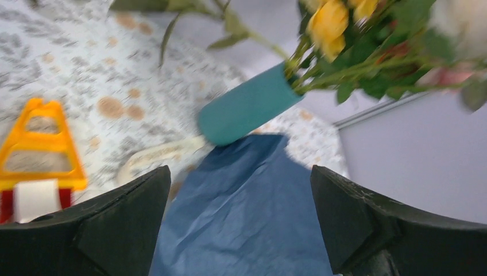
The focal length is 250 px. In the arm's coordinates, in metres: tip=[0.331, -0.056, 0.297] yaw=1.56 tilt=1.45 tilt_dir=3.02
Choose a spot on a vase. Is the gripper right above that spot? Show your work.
Vase: at (247, 106)
Where the gripper would land: (100, 232)
Offset right in the image ≈ 0.147 m
Offset up in the image ≈ 0.215 m
Image right, in the arm's axes = (cos(yaw), sin(yaw)) = (cos(1.56), sin(1.56)) = (0.011, 1.000)
Image up, in the arm's axes = (-sin(yaw), cos(yaw)) = (-1.000, 0.011)
Move = offset right × image right + offset up × image up = 0.147 × (0.011, 1.000) + 0.215 × (-1.000, 0.011) = (-0.213, 0.149) m
New position = tip + move = (0.331, -0.056) + (-0.213, 0.149) = (0.118, 0.093) m
Length of the move = √((-0.213)² + 0.149²) = 0.260 m
Lined up (within 0.02 m)? 0.260 ≥ 0.02, so no
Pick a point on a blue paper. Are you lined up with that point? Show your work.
Blue paper: at (240, 225)
Where the gripper would land: (100, 232)
Offset right in the image ≈ 0.248 m
Offset up in the image ≈ 0.044 m
Image right, in the arm's axes = (cos(yaw), sin(yaw)) = (cos(1.56), sin(1.56)) = (0.011, 1.000)
Image up, in the arm's axes = (-sin(yaw), cos(yaw)) = (-1.000, 0.011)
Move = offset right × image right + offset up × image up = 0.248 × (0.011, 1.000) + 0.044 × (-1.000, 0.011) = (-0.041, 0.248) m
New position = tip + move = (0.331, -0.056) + (-0.041, 0.248) = (0.290, 0.192) m
Length of the move = √((-0.041)² + 0.248²) = 0.251 m
Lined up (within 0.02 m)? 0.251 ≥ 0.02, so no
